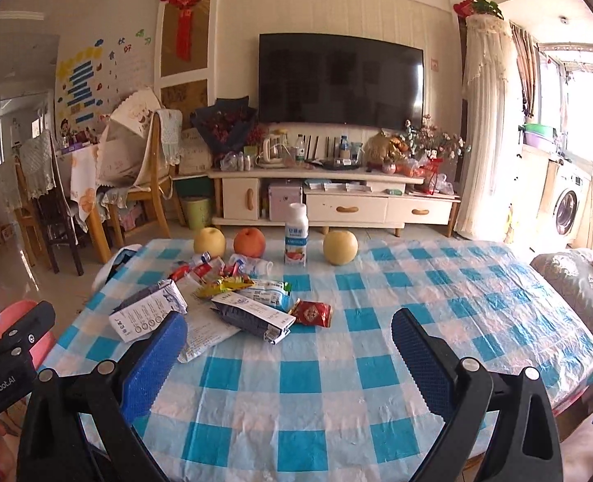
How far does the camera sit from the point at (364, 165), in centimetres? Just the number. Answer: 175.3
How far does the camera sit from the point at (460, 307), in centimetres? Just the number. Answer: 42.8
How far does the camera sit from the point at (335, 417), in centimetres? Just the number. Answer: 25.7
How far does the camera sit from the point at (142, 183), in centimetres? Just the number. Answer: 138.8
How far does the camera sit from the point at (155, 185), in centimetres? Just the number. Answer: 139.4
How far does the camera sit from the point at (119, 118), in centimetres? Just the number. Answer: 106.3
